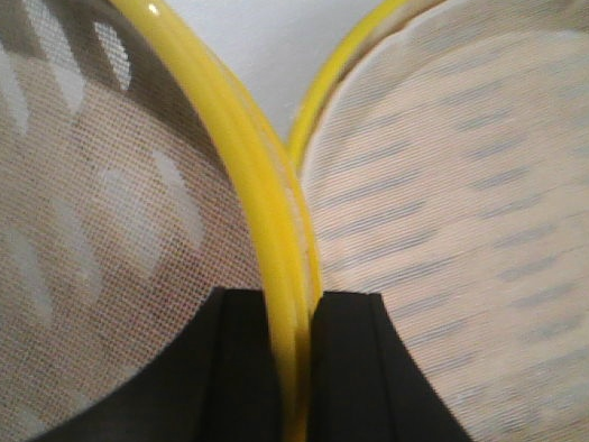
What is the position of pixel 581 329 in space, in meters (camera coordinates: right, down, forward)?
(0.123, 0.046, 0.237)

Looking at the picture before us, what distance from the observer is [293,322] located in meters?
0.098

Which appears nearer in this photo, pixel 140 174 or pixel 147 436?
pixel 147 436

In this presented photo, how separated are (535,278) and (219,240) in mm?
160

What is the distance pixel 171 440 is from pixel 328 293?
50 mm

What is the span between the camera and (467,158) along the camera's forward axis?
245 millimetres

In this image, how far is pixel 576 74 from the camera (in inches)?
9.85

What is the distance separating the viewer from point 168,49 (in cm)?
10.3

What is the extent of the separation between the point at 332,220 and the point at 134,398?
6.67 inches

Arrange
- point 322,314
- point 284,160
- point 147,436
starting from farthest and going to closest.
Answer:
point 284,160 → point 322,314 → point 147,436

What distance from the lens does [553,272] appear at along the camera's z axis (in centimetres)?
24.0

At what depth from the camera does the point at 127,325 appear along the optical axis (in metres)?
0.146

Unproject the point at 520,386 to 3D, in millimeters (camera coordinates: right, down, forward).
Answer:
(95, 70, 236)

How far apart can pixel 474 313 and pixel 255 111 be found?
161mm

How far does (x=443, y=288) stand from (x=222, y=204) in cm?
13.5

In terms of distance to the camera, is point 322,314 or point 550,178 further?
point 550,178

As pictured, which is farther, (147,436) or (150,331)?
(150,331)

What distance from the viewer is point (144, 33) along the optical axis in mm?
106

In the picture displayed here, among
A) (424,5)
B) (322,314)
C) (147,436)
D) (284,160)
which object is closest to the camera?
(147,436)

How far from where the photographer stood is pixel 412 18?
234mm

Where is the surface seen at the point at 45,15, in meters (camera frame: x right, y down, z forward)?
(-0.063, -0.052, 0.140)

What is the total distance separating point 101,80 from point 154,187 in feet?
0.101

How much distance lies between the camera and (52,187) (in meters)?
0.149
